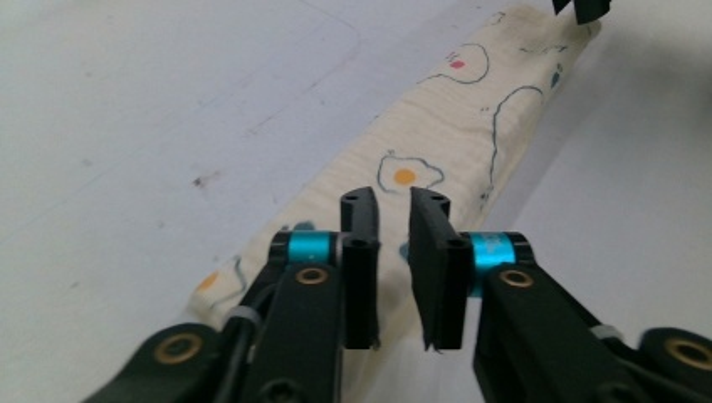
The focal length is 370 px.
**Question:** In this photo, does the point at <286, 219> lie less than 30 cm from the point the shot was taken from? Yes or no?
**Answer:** Yes

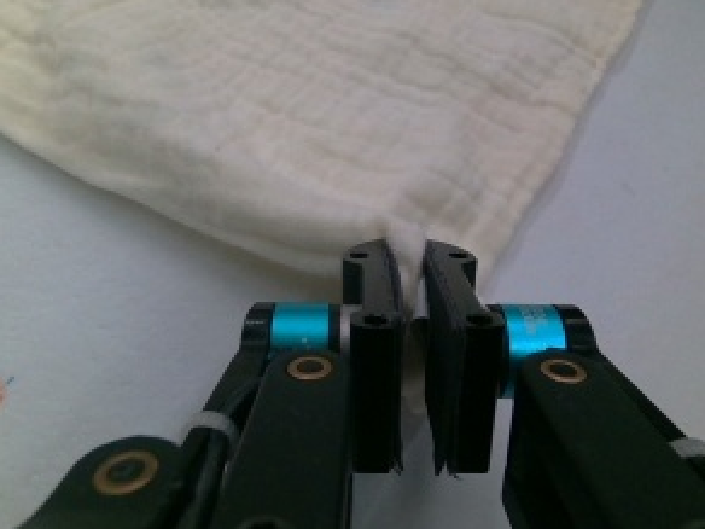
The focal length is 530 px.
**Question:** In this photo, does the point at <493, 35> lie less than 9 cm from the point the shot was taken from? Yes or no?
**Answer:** No

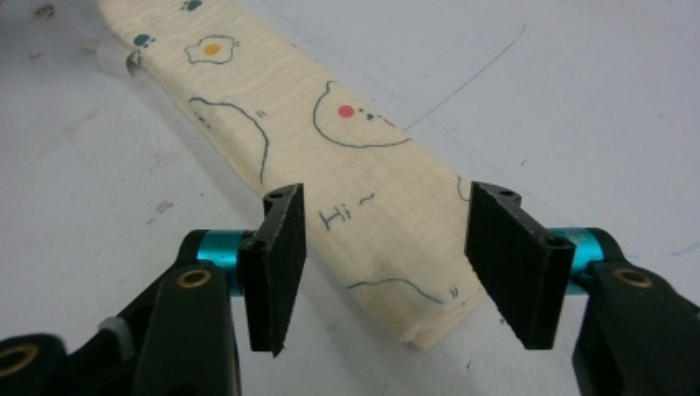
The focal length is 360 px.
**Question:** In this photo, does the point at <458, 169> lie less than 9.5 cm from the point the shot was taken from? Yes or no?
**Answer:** No

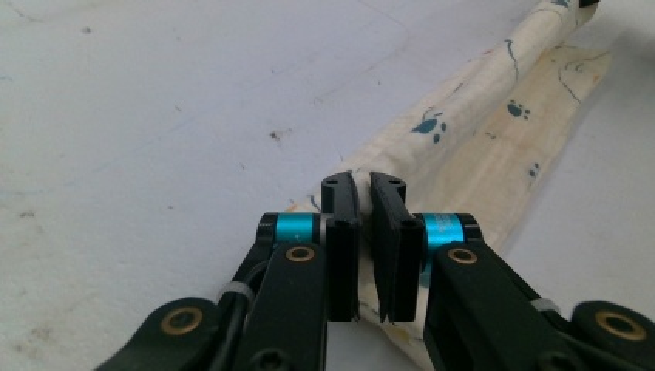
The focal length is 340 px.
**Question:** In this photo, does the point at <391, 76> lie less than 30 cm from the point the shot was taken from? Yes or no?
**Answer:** Yes

